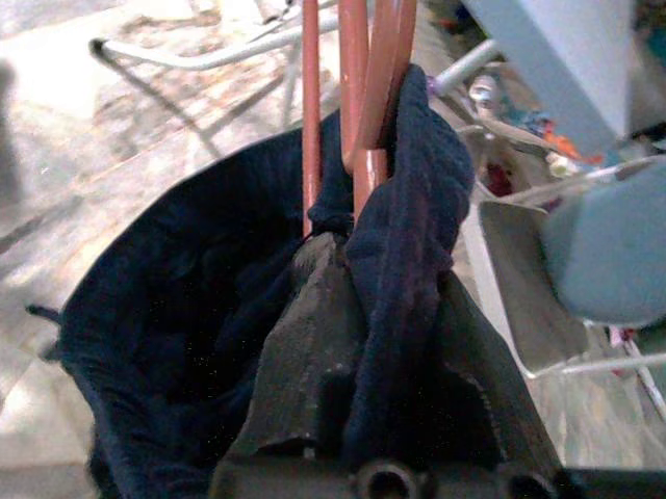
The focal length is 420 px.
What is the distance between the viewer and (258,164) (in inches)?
7.35

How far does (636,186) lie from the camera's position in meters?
0.867

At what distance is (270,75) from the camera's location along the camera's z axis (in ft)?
3.783

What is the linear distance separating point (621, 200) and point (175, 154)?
962 mm

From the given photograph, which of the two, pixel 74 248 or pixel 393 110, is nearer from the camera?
pixel 393 110

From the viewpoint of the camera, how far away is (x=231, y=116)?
1.035 meters

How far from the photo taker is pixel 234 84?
3.522 feet

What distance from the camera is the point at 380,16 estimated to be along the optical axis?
0.259 ft

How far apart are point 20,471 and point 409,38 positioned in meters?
0.815

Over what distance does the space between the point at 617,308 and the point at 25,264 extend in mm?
1118

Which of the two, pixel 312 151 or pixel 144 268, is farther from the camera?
pixel 144 268

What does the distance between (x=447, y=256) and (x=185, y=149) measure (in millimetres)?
960

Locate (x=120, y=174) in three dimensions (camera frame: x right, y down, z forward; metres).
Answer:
(-0.431, -0.145, 0.846)

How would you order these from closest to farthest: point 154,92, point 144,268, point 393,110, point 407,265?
point 407,265, point 393,110, point 144,268, point 154,92

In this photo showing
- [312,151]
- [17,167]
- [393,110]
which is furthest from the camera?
[17,167]

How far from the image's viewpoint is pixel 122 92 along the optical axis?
898 mm

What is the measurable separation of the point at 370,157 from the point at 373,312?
0.038 metres

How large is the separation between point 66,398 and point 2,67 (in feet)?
2.043

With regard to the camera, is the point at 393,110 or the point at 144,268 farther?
the point at 144,268

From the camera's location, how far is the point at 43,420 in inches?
25.80

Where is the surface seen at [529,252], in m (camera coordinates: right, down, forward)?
(0.424, 0.014, 0.902)

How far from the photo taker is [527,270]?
871mm

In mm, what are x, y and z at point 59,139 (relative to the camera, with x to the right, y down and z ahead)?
(-525, -204, 803)
